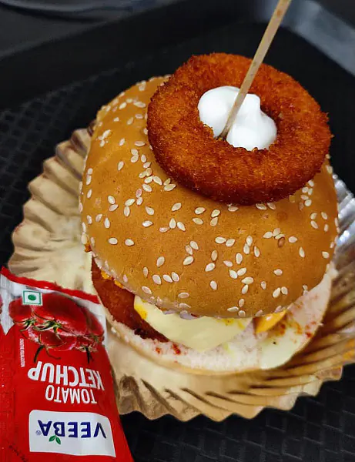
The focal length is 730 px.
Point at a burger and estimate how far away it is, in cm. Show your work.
Pixel: (212, 218)
Edges: (202, 56), (221, 373)
Size in the image = sqrt((221 - 202)^2 + (373 - 56)^2) = 318 px
Physical size: about 11.8 cm
Depth = focal length * physical size / size in the image = 730 * 11.8 / 318 = 27.1 cm
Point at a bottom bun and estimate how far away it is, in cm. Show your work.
Pixel: (246, 341)
Edges: (138, 350), (320, 323)
Size in the image = sqrt((320 - 138)^2 + (350 - 323)^2) = 184 px
Physical size: about 7.9 cm
Depth = focal length * physical size / size in the image = 730 * 7.9 / 184 = 31.3 cm
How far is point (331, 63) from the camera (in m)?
0.408
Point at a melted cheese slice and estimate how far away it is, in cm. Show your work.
Pixel: (191, 328)
Edges: (134, 308), (242, 331)
Size in the image = sqrt((242 - 134)^2 + (331 - 308)^2) = 110 px
Physical size: about 4.6 cm
Depth = focal length * physical size / size in the image = 730 * 4.6 / 110 = 30.5 cm
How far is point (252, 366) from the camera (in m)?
0.312
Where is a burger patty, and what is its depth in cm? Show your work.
Pixel: (122, 306)
Edges: (92, 263), (160, 341)
Size in the image = sqrt((160 - 92)^2 + (341 - 263)^2) = 103 px
Physical size: about 4.4 cm
Depth = focal length * physical size / size in the image = 730 * 4.4 / 103 = 31.2 cm
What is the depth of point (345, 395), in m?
0.315
